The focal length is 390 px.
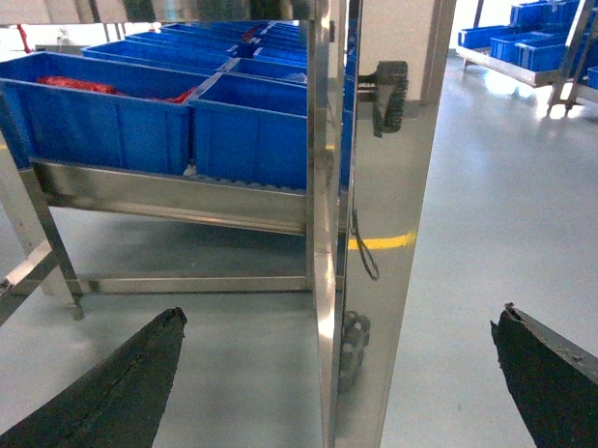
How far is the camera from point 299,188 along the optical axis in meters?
0.933

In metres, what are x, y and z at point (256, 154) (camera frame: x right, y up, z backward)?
(-0.097, 0.157, -0.885)

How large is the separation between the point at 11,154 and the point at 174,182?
295 mm

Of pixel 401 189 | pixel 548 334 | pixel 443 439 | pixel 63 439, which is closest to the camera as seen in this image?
pixel 63 439

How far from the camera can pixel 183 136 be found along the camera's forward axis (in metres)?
0.861

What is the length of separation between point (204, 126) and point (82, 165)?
28.5cm

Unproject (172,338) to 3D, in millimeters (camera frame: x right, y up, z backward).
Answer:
(-32, -29, -97)

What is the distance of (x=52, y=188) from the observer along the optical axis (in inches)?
34.17

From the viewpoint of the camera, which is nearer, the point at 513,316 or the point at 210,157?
the point at 513,316

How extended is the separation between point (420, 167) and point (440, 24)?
6.1 centimetres

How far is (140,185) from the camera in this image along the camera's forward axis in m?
0.867

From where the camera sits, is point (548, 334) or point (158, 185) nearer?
point (548, 334)

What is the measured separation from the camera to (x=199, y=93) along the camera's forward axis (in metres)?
0.882

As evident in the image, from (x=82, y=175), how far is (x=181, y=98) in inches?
13.23

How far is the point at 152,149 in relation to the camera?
2.843 ft

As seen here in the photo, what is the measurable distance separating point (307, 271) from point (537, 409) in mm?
827

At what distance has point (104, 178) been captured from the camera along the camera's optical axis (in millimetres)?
856

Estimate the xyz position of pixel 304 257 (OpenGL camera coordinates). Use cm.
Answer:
(1.7, -9.9, -113.9)

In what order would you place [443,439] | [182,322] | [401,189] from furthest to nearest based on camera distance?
[443,439], [401,189], [182,322]

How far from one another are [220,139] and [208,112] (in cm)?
6.4

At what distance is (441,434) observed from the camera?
0.670 m

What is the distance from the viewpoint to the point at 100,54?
1.218 meters

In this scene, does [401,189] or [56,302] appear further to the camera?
[56,302]
